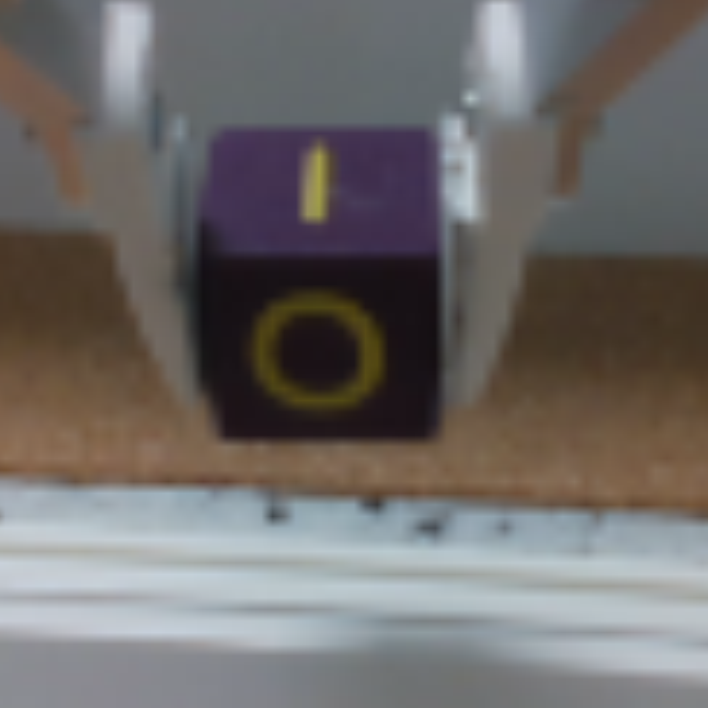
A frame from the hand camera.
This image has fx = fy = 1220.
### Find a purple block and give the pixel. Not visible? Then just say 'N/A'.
(319, 284)

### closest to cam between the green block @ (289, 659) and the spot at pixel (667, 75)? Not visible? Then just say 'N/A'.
N/A

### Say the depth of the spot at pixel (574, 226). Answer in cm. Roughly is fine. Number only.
56

